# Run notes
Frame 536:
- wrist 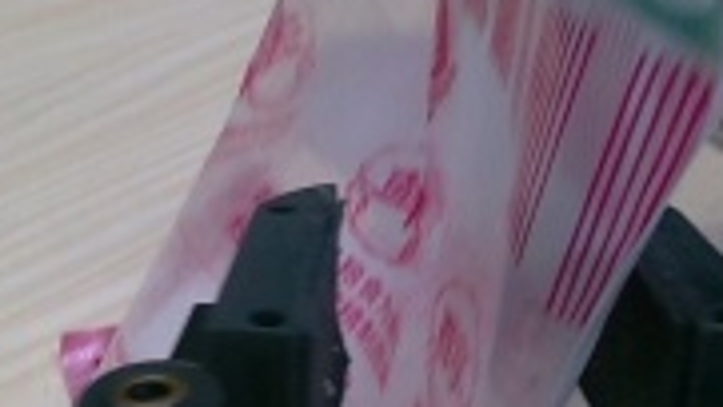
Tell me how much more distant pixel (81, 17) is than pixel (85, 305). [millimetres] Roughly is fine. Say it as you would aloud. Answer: one hundred twenty-four millimetres
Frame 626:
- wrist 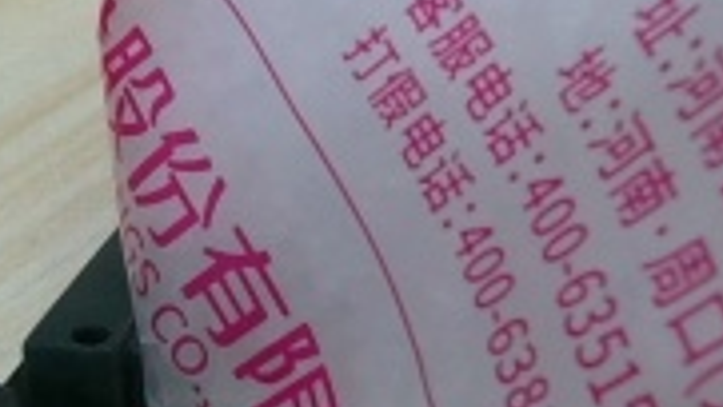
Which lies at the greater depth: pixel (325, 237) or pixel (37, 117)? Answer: pixel (37, 117)
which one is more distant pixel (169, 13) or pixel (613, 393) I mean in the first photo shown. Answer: pixel (169, 13)
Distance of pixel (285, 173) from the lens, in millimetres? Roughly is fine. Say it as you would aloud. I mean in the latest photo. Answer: sixty-seven millimetres
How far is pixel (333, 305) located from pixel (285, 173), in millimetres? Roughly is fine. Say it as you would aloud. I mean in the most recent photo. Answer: eleven millimetres
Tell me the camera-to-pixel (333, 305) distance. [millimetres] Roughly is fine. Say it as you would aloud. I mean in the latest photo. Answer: sixty-five millimetres
